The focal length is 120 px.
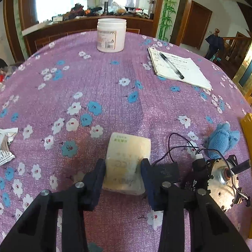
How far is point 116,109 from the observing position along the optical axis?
18.2 cm

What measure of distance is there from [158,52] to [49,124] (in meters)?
0.39

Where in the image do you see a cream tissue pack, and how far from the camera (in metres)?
(128, 153), 0.123 metres

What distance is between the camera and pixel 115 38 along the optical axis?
26.9 centimetres

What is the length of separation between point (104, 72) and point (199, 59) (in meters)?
0.45

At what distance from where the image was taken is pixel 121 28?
252 millimetres

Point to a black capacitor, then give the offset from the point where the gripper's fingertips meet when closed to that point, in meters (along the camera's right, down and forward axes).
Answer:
[168,170], offset (0.050, 0.009, -0.011)

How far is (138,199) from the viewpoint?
113 millimetres

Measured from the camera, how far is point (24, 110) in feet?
0.54

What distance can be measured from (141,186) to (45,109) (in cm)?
18.9

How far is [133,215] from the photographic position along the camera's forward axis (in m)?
0.10

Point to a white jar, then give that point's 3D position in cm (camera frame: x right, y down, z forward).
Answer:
(111, 35), at (-3.8, -25.3, 25.9)

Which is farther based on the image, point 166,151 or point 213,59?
point 213,59

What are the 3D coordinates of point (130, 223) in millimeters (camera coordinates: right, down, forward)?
(6, 105, 97)

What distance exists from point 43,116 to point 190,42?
525.1 centimetres

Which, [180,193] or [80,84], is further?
[80,84]

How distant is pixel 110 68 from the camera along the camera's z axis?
0.25 meters

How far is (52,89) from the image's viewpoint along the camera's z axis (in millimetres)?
199

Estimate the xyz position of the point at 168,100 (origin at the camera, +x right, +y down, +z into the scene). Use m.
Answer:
(0.078, -0.048, 0.208)

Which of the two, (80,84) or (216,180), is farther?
(80,84)
